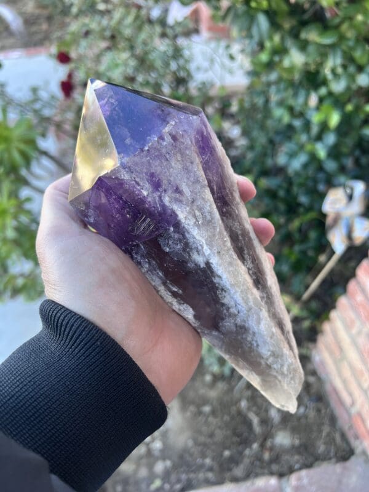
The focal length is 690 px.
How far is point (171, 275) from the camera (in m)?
0.341
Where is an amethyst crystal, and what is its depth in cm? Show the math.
Position in the image: (185, 227)
Edge pixels: (89, 82), (296, 404)
Apparent size = sqrt((296 - 89)^2 + (404 - 82)^2) = 383 px
True size ≈ 18.0 cm
Depth = focal length * true size / apparent size = 690 * 18.0 / 383 = 32.4 cm
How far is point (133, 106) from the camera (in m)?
0.301
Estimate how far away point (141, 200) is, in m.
0.310
